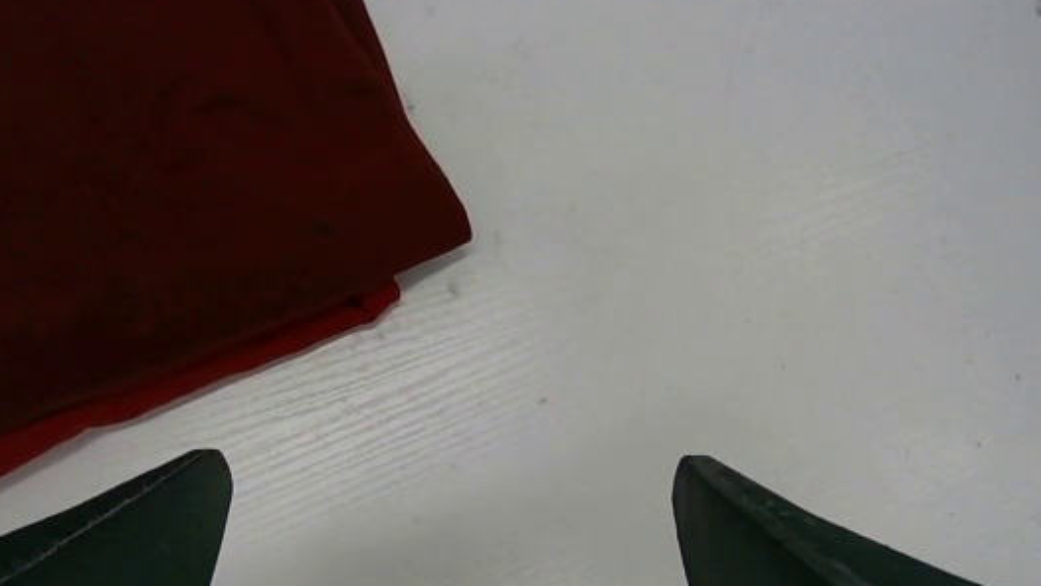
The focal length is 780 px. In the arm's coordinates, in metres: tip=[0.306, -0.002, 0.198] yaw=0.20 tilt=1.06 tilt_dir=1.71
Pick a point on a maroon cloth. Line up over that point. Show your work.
Maroon cloth: pixel (145, 173)
Spot straight below the gripper: (417, 495)
Gap right in the image ~ -0.105 m
Gap up in the image ~ 0.116 m
Image right, in the arm's axes = (cos(yaw), sin(yaw)) = (cos(0.20), sin(0.20)) = (0.980, 0.199)
Image up, in the arm's axes = (-sin(yaw), cos(yaw)) = (-0.199, 0.980)
Move = gap right * image right + gap up * image up = -0.105 * (0.980, 0.199) + 0.116 * (-0.199, 0.980) = (-0.126, 0.093) m
Target = tip + move = (0.306, -0.002) + (-0.126, 0.093) = (0.180, 0.091) m
Distance to move = sqrt((-0.126)**2 + 0.093**2) = 0.157 m
Lined up before the move (within 0.02 m)? 0.157 >= 0.02, so no
